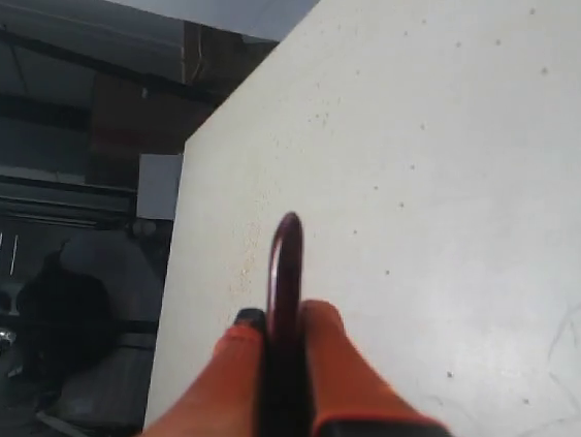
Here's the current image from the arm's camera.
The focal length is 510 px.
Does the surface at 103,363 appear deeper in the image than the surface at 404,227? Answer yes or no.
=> yes
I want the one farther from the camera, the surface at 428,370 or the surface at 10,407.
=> the surface at 10,407
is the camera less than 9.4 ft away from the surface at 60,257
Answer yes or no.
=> yes
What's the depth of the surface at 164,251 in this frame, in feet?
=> approximately 6 ft
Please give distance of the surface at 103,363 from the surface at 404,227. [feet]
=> approximately 6 ft
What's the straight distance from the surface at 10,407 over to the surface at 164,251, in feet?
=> approximately 3 ft
